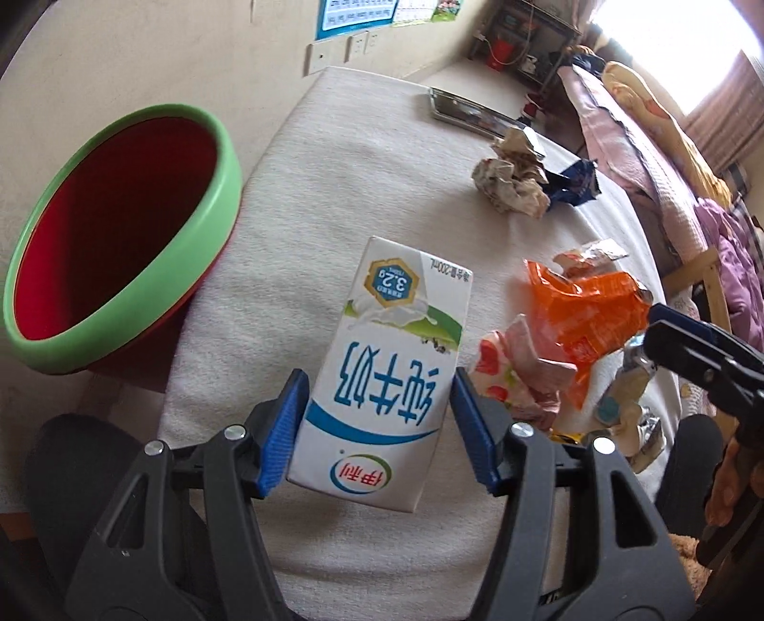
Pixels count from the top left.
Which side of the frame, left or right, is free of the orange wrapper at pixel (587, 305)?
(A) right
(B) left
B
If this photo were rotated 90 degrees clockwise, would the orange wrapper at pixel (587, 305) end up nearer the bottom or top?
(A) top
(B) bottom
B
